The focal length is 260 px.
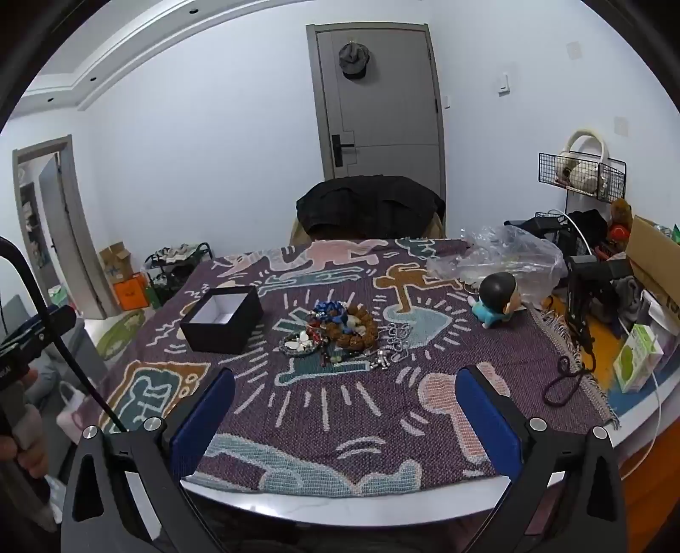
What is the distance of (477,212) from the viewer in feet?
4.40

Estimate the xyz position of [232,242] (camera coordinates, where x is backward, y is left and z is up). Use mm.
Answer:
(-1971, 905, 411)

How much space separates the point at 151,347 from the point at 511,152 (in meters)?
1.41

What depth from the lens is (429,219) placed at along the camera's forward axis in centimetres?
78.9

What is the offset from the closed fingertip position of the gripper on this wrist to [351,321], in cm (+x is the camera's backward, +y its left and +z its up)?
(-27.2, -1.0, -0.8)

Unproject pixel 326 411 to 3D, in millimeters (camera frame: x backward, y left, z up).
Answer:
(-282, 21, -138)

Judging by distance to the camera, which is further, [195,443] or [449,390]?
[449,390]

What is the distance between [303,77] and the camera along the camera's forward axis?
135.0cm

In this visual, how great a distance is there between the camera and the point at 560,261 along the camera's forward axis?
305 millimetres

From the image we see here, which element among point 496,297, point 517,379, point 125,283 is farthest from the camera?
point 125,283

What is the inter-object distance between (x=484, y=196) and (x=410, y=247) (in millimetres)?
911

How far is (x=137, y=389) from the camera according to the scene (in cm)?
30.7

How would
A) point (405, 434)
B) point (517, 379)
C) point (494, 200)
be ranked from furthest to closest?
point (494, 200) → point (517, 379) → point (405, 434)

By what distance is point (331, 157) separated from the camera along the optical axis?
1.67 metres

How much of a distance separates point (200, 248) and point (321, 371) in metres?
1.95

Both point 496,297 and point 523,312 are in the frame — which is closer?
point 496,297

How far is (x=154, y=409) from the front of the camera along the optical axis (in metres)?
0.28

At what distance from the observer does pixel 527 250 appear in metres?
0.39

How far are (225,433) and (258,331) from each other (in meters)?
0.20

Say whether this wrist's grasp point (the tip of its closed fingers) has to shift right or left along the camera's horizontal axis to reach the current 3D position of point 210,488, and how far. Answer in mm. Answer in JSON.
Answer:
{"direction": "left", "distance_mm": 142}

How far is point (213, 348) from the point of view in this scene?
15.01 inches

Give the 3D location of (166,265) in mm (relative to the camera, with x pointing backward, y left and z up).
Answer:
(-1798, 1467, 224)

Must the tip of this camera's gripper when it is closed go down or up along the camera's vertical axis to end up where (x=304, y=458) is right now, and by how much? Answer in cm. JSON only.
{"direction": "down", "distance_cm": 13.4}

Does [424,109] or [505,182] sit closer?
[505,182]

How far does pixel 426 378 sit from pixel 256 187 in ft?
6.12

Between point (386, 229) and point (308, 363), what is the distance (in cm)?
57.5

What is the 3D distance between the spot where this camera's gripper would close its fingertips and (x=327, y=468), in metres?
0.17
